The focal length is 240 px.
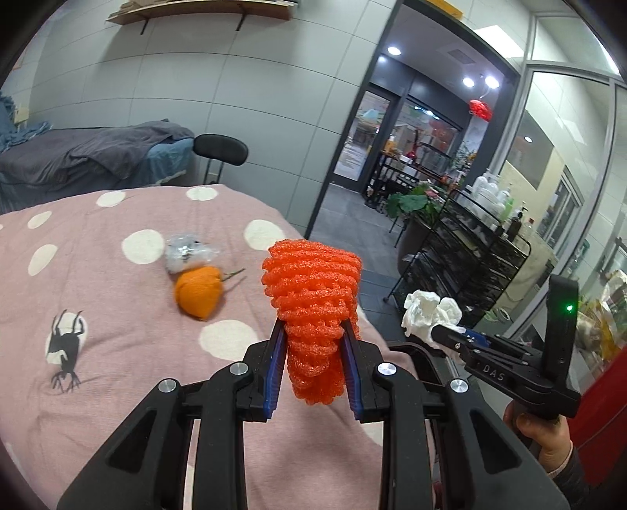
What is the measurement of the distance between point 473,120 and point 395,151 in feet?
6.19

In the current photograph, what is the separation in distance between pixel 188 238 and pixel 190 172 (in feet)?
3.53

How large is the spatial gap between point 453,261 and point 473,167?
76.6 centimetres

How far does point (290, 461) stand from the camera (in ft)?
0.44

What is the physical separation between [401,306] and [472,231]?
26.52 inches

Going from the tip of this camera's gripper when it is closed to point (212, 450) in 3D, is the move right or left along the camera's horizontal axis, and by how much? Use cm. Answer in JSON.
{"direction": "left", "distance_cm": 2.5}

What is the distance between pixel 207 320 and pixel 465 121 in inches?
209.38

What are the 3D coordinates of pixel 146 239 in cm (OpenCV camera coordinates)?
(-24.6, -3.5, 29.0)

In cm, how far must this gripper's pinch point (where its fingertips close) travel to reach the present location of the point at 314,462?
11.5

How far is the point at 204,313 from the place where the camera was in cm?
26.7

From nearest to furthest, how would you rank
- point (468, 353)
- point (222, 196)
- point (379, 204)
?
point (468, 353), point (222, 196), point (379, 204)

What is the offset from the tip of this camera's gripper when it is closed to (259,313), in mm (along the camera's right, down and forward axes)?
(-69, 27, 160)

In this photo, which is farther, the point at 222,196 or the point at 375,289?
the point at 375,289

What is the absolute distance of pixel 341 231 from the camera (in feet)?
8.66

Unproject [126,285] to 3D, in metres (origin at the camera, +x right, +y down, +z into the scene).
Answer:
(-0.233, 0.027, 0.230)

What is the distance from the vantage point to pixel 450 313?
23.2 cm

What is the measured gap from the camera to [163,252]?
0.960ft

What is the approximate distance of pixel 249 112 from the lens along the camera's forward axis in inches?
41.18

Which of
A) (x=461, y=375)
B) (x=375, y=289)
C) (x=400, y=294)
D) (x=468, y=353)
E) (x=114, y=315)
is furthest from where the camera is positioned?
(x=375, y=289)

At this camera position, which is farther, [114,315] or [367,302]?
[367,302]

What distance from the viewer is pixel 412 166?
148.56 inches

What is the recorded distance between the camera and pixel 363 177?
13.964ft

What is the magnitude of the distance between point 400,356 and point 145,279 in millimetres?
332

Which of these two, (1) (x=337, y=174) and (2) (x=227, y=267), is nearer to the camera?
(2) (x=227, y=267)

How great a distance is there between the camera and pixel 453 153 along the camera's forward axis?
154.06 inches

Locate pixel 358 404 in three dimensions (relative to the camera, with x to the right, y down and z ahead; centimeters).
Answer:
(1.4, 4.5, 6.6)

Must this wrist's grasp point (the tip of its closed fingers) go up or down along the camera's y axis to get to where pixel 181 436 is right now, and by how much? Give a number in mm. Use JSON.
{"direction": "down", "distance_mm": 18}
